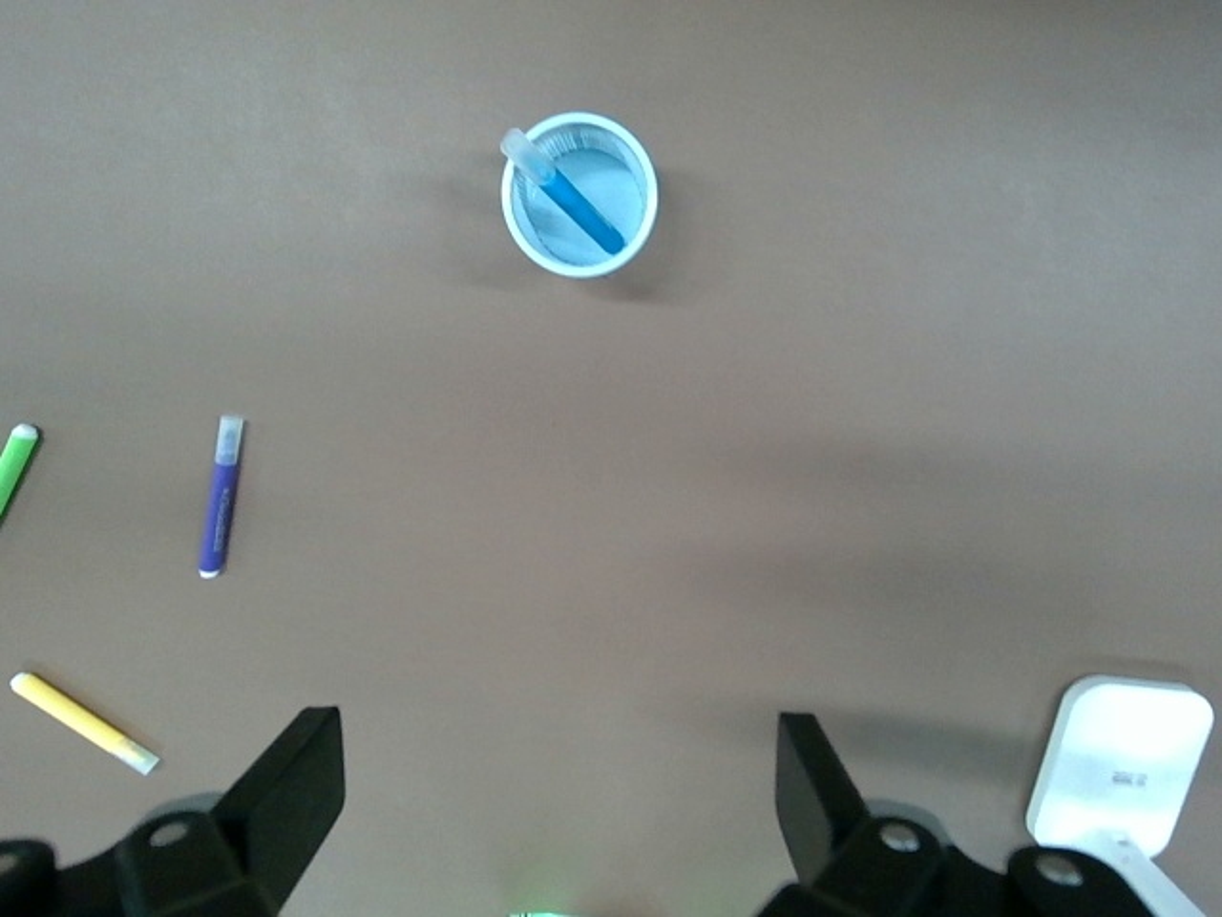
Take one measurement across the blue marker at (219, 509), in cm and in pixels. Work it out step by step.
Physical size ≈ 13.1 cm
Endpoints: (209, 578), (234, 416)
Size in pixels = √((234 − 209)² + (578 − 416)²) = 164 px
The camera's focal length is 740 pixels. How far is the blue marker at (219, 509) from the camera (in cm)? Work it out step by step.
Distance from the camera = focal length × physical size ÷ size in pixels = 740 × 13.1 ÷ 164 = 59.1 cm
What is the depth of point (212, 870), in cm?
9.9
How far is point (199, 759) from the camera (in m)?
0.630
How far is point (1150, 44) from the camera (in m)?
0.489
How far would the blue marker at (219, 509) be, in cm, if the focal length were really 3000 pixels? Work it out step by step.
Distance from the camera = focal length × physical size ÷ size in pixels = 3000 × 13.1 ÷ 164 = 239.6 cm
